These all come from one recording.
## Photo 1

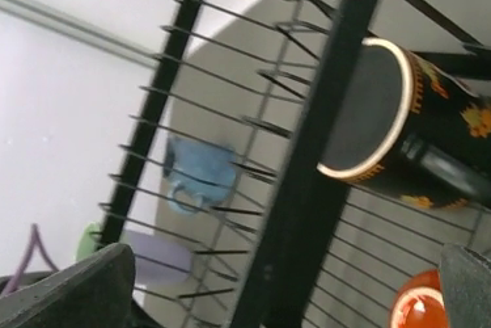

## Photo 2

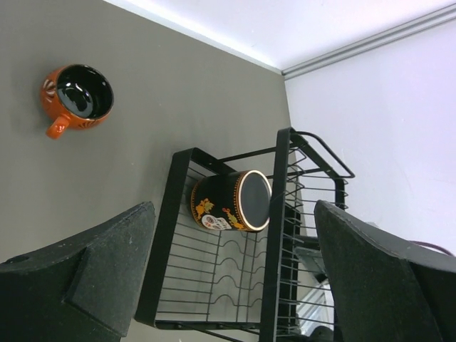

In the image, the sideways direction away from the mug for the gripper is right.
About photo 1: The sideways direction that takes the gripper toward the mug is right.
